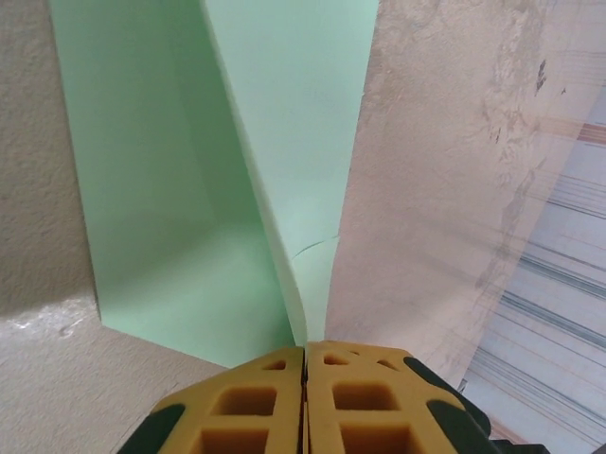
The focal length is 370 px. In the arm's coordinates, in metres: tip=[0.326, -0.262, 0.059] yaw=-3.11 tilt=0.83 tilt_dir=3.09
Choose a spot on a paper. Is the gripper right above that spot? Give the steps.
Paper: at (186, 255)
Going straight down, the gripper lands at: (205, 286)
Gap right in the image ≈ -0.005 m
Gap up in the image ≈ 0.014 m
Image right, in the arm's axes = (cos(yaw), sin(yaw)) = (cos(-3.11), sin(-3.11)) = (-1.000, -0.032)
Image up, in the arm's axes = (-sin(yaw), cos(yaw)) = (0.032, -1.000)
Move = gap right × image right + gap up × image up = -0.005 × (-1.000, -0.032) + 0.014 × (0.032, -1.000) = (0.005, -0.014) m
Target = tip + move = (0.326, -0.262) + (0.005, -0.014) = (0.331, -0.276) m
Length of the move = √(0.005² + (-0.014)²) = 0.015 m
Lined up (within 0.02 m)? 0.015 < 0.02, so yes
